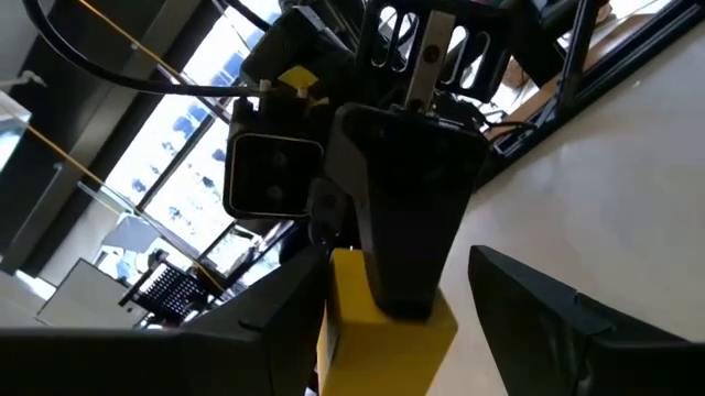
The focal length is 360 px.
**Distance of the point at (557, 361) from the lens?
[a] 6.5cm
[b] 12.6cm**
a

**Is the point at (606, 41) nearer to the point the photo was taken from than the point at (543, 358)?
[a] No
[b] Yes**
a

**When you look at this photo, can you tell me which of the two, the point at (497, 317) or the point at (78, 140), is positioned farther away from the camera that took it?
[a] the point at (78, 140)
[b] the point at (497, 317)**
a

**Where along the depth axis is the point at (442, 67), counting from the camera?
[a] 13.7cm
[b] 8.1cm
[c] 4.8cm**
a

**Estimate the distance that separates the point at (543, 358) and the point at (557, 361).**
0.4cm

